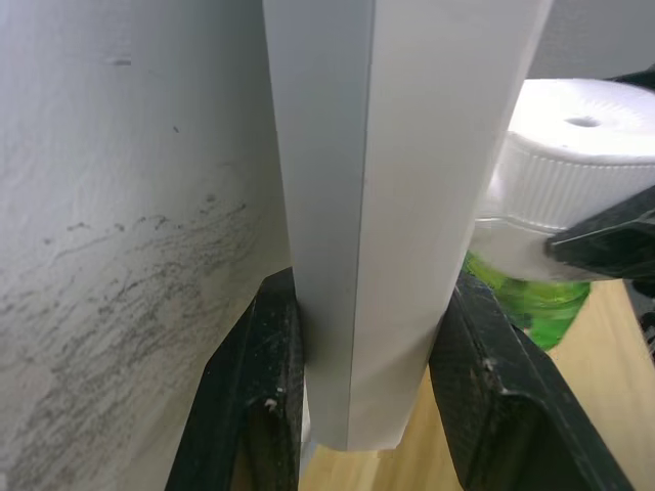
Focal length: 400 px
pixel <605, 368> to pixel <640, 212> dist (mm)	389
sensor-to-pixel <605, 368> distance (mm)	389
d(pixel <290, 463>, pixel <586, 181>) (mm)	84
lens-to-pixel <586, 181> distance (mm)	89
